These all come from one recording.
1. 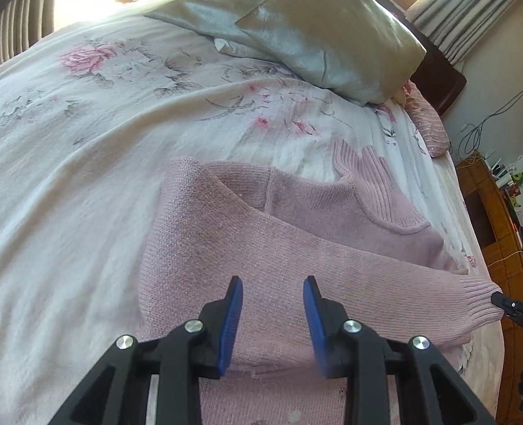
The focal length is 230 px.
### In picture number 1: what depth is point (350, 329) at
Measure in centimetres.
7.1 centimetres

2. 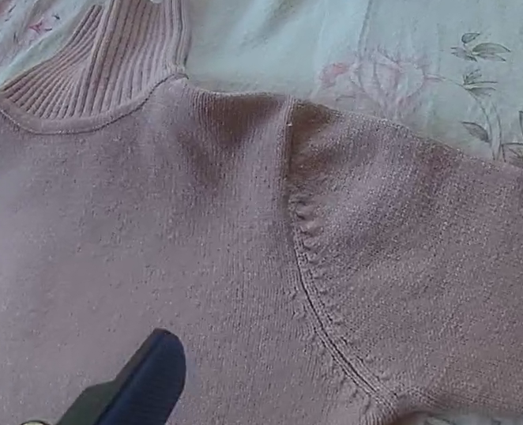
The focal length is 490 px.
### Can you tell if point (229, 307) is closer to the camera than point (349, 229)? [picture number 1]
Yep

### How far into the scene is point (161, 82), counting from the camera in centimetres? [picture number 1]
27.8 centimetres

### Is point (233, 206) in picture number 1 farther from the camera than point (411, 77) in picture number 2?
Nope

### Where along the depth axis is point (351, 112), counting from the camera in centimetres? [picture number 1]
45.1 centimetres

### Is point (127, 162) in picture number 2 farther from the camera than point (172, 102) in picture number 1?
Yep

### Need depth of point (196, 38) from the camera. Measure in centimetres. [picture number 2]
37.3 centimetres

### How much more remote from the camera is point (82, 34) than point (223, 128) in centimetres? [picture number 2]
11.6 centimetres

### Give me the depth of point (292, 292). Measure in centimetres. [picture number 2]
26.0 centimetres

